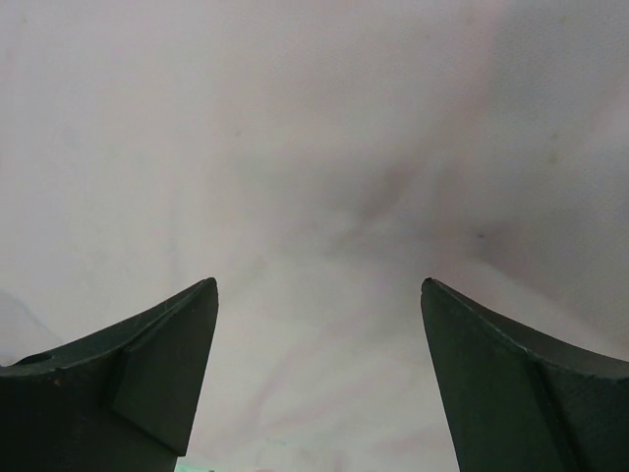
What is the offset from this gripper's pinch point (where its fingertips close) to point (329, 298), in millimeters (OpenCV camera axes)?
(5, 11, 53)

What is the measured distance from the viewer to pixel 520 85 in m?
0.13

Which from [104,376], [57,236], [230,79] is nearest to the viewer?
[104,376]

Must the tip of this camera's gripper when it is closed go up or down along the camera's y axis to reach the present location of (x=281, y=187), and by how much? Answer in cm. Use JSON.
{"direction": "up", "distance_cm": 4.4}

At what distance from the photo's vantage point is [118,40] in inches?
7.55

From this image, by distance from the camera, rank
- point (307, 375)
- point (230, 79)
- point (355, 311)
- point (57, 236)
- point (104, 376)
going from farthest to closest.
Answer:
point (57, 236) > point (307, 375) > point (355, 311) > point (230, 79) > point (104, 376)

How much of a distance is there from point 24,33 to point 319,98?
0.18 metres

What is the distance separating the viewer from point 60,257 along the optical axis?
29.0 cm

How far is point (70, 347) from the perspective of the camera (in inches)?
3.27

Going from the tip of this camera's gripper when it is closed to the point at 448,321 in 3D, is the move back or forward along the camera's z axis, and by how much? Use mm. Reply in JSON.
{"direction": "back", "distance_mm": 31}

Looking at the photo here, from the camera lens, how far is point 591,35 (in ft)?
0.39

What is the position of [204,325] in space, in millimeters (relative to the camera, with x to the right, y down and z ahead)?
(-40, 28, 131)

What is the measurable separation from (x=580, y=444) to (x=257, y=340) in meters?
0.20

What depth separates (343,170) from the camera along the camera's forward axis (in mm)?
171

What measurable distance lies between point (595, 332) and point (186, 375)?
15.7cm

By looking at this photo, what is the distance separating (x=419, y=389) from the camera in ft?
0.67

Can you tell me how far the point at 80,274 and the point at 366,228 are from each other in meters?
0.23

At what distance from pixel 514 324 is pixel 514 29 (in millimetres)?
97

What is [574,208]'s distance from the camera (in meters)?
0.14

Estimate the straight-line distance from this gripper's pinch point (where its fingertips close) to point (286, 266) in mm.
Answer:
59

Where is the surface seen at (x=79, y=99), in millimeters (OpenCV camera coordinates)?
(-139, -81, 218)

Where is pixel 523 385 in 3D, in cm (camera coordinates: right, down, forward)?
(3.9, 2.8, 7.4)

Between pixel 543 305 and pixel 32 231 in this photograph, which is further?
pixel 32 231

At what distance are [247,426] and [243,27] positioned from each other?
0.832 feet

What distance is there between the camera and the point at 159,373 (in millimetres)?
96

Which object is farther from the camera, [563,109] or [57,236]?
[57,236]
